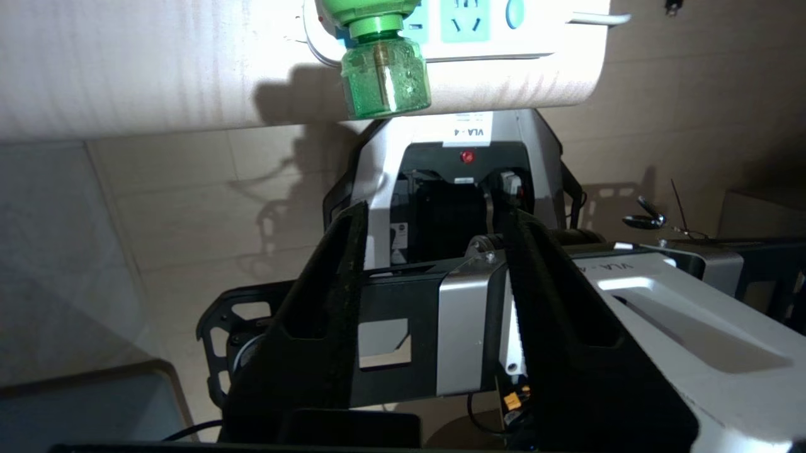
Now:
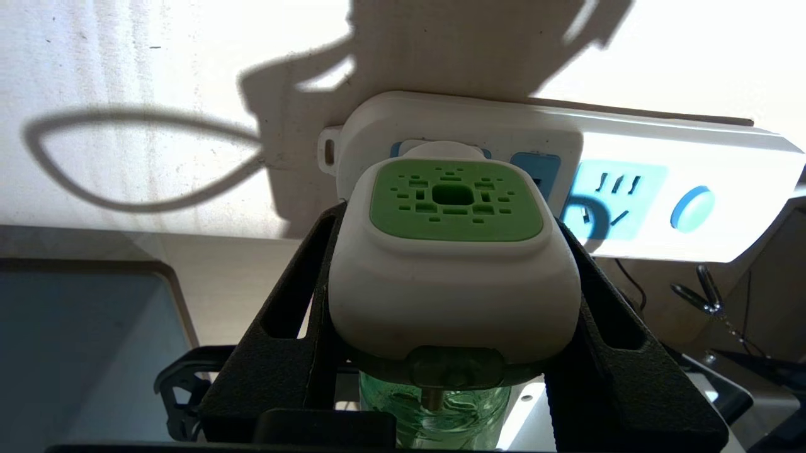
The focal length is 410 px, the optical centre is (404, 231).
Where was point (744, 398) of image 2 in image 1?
[698, 261]
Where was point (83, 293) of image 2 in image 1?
[79, 404]
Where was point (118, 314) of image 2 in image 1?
[118, 417]
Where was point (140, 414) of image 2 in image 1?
out of view
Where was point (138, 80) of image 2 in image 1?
out of view
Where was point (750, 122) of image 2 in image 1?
out of view
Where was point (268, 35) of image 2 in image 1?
out of view
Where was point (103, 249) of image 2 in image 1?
[100, 356]
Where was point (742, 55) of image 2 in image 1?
out of view
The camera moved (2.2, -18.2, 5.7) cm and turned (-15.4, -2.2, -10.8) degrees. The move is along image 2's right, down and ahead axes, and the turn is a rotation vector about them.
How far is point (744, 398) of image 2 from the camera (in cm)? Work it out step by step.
In image 1: (698, 261)
Lens distortion: small
Without the rotation = (698, 261) rotated by (15.4, 2.2, 10.8) degrees = (721, 208)
Disparity in y = 208 - 398 = -190 px
Pixels from centre = 208 - 231 = -23 px
Depth = (focal length * move down - pixels from centre * move ahead) / disparity = (410 * (-18.2) - (-23) * 5.7) / (-190) = (-7462 - (-131.1)) / (-190) = -7330.9 / (-190) = 38.6 cm
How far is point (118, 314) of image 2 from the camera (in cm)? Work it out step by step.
In image 1: (118, 417)
Lens distortion: small
Without the rotation = (118, 417) rotated by (15.4, 2.2, 10.8) degrees = (140, 245)
Disparity in y = 245 - 314 = -69 px
Pixels from centre = 245 - 231 = 14 px
Depth = (focal length * move down - pixels from centre * move ahead) / disparity = (410 * (-18.2) - 14 * 5.7) / (-69) = (-7462 - 79.8) / (-69) = -7541.8 / (-69) = 109.3 cm
